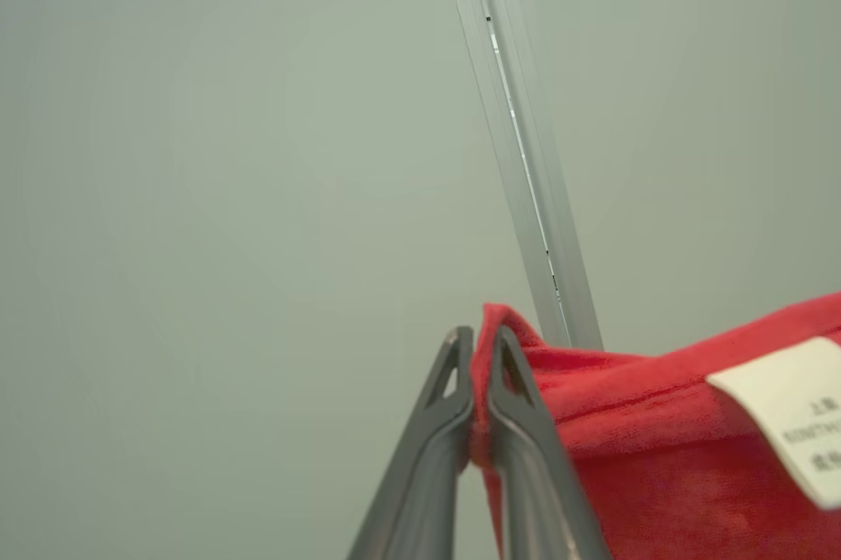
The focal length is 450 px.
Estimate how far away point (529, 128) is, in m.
0.484
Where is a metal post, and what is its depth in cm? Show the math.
Pixel: (533, 183)
Opposite edges: (502, 181), (560, 167)
Span in pixels = √((560 - 502)² + (181 - 167)²) = 60 px
Physical span ≈ 6.6 cm
Distance from the camera = focal length × physical span / span in pixels = 450 × 6.6 / 60 = 49.5 cm
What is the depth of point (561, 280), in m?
0.503
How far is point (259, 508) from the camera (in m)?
0.483
